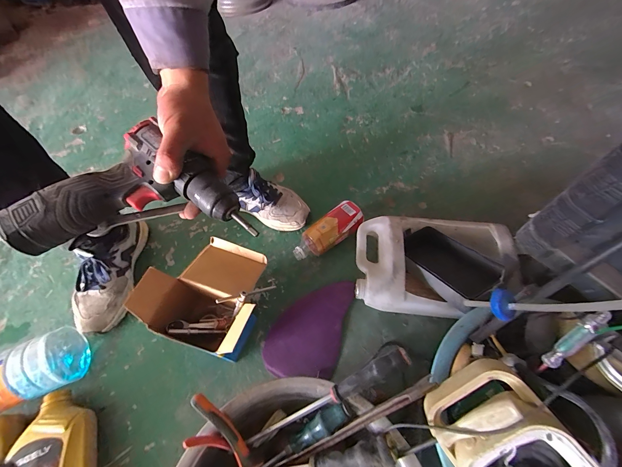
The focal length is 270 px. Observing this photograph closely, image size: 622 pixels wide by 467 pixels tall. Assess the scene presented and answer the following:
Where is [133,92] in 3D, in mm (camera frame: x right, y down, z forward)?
(-693, -553, 1060)

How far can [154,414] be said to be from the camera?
1.582 feet

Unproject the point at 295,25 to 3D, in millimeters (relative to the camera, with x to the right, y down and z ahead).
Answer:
(-77, -1011, 1317)

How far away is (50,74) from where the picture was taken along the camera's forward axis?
1.178m

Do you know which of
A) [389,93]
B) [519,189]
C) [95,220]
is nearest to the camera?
[95,220]

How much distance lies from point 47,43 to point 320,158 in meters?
1.595

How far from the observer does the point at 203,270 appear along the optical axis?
505 millimetres

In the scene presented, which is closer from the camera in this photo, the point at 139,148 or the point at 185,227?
the point at 139,148

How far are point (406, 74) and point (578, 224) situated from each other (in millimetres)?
915

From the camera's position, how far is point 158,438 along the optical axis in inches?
18.23

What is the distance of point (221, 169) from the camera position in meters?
0.335

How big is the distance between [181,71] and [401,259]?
1.445 ft

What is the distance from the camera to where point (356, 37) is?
1.224 metres

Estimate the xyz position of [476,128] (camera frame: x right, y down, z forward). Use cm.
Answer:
(53.3, -33.8, 87.3)

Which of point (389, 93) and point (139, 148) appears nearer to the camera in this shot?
point (139, 148)

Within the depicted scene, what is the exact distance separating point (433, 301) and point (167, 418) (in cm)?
51.8

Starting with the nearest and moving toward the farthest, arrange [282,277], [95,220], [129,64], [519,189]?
1. [95,220]
2. [282,277]
3. [519,189]
4. [129,64]

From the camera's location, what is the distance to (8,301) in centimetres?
61.4

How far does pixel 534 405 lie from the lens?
29.9 centimetres

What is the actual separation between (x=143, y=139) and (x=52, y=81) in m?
1.346

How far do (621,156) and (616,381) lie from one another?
249 mm

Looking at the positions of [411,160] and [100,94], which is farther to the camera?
[100,94]

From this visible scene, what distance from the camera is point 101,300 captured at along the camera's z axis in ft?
1.811
